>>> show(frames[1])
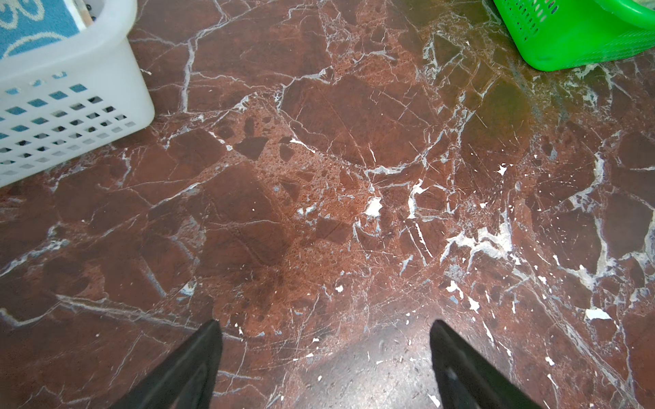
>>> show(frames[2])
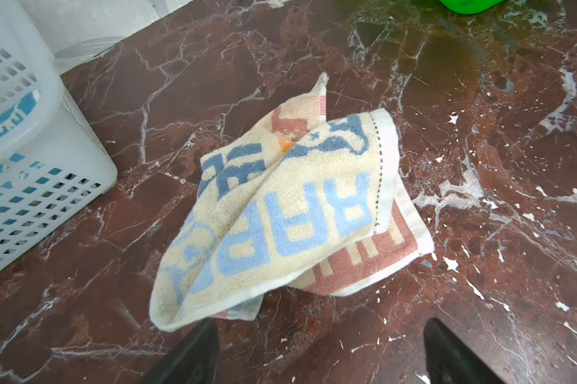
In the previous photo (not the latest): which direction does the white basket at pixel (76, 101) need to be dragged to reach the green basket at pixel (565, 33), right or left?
right
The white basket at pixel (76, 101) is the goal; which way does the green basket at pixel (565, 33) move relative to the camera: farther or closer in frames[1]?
closer
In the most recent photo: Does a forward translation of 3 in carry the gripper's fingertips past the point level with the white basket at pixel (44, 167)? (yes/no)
no
